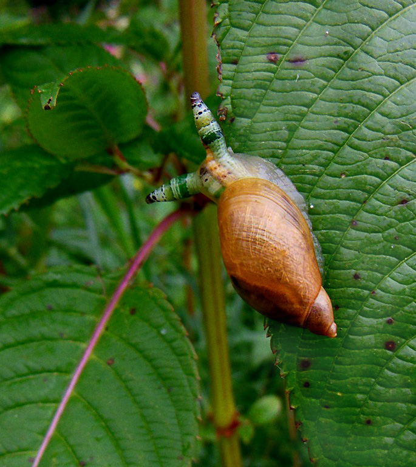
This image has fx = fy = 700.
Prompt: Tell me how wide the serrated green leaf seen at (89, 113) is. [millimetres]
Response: 9 mm

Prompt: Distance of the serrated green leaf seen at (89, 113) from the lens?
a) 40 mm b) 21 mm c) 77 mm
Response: c)

